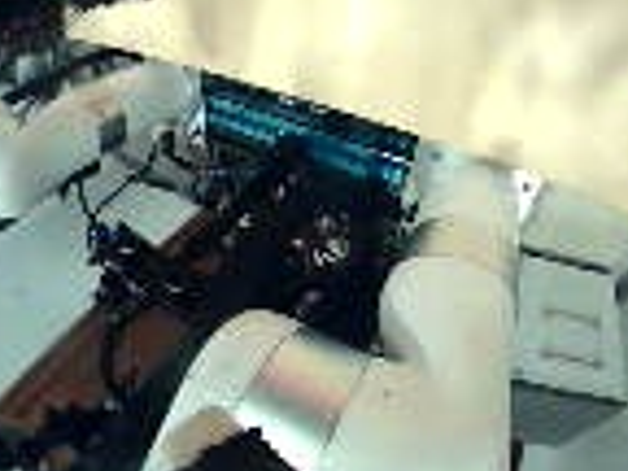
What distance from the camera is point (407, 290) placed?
0.695 ft

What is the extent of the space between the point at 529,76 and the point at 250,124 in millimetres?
362

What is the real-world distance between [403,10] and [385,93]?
77 mm

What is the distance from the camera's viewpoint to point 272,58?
1.010ft

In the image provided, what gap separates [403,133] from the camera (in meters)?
0.345

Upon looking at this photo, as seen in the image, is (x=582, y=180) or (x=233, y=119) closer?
(x=582, y=180)

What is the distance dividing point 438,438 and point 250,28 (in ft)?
1.200

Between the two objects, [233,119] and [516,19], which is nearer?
[516,19]

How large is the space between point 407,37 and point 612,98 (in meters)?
0.176

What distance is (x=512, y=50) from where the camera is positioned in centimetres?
19.6

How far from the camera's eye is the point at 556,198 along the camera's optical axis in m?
1.001

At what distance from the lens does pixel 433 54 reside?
23.0 cm

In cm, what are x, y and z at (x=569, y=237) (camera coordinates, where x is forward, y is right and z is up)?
(106.9, 97.5, -5.3)

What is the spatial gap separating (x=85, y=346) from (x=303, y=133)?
1.558m

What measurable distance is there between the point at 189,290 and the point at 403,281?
16.7 cm

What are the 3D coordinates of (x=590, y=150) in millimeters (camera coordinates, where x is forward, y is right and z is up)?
(213, 232, 60)

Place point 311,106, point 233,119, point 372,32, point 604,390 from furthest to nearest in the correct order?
point 604,390, point 233,119, point 311,106, point 372,32

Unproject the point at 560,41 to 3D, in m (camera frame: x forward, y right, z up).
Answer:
(0.173, 0.182, 0.134)

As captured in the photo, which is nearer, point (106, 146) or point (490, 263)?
point (490, 263)

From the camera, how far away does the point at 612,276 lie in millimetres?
1012

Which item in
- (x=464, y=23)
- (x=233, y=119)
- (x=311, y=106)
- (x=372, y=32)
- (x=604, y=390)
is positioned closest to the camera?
(x=464, y=23)

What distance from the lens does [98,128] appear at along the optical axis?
35.7cm

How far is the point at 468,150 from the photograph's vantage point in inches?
10.75
